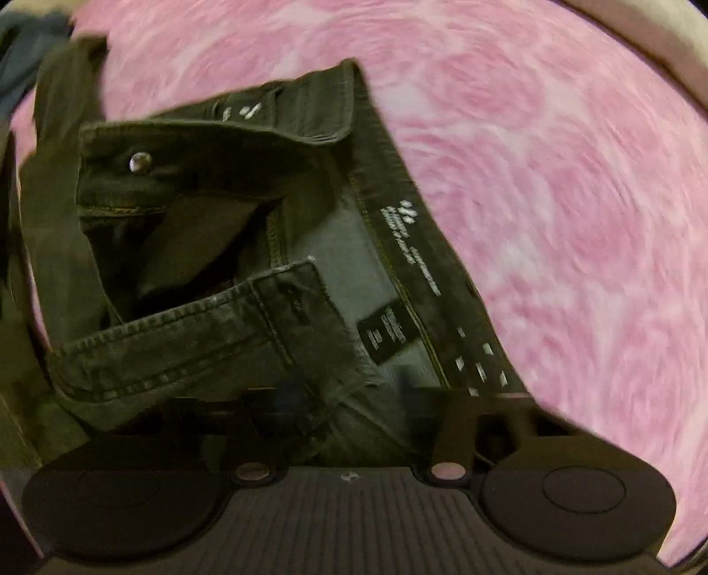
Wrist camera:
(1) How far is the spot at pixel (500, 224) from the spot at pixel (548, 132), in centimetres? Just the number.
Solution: 9.5
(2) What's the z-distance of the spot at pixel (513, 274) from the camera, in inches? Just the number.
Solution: 6.6
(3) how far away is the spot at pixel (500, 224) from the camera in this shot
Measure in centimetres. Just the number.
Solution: 17.4
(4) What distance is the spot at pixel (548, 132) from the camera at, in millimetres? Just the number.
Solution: 181
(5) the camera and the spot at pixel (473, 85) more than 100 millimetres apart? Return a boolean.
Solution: true
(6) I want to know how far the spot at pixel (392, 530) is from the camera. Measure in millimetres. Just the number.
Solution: 43
